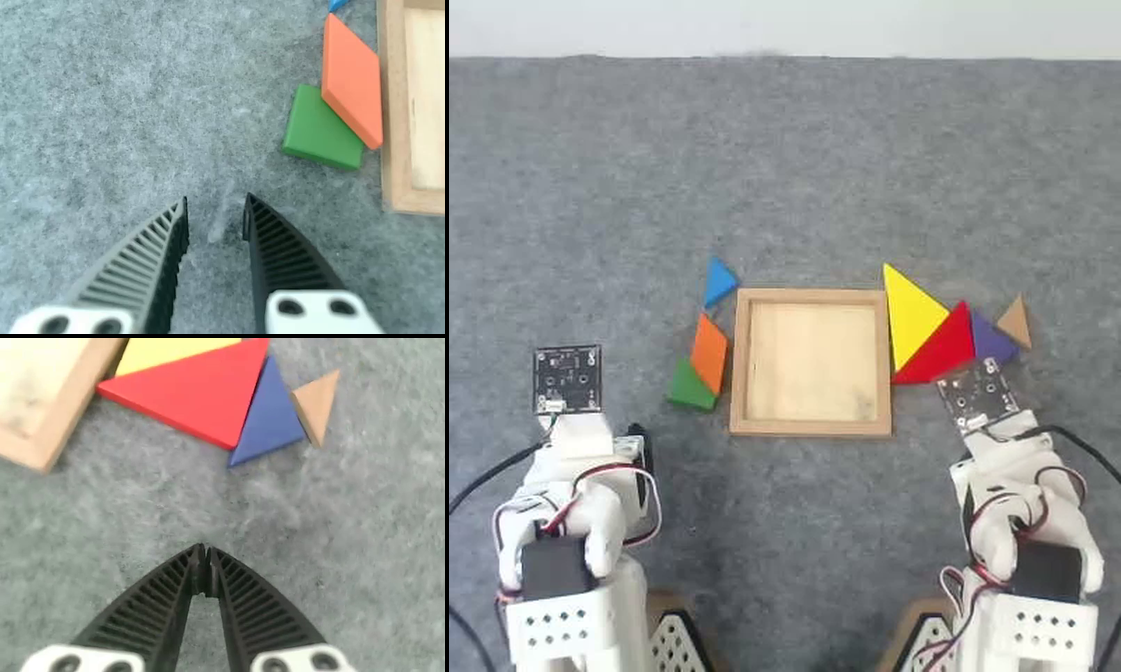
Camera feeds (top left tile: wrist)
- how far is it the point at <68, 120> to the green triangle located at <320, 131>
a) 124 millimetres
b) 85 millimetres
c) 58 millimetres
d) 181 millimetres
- a
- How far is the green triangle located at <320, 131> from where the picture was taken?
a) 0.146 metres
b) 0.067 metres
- a
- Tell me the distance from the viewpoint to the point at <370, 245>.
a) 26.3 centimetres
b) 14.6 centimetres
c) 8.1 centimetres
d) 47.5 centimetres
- b
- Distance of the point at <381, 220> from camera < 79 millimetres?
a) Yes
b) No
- b
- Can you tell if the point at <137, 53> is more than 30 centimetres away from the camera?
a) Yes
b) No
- b
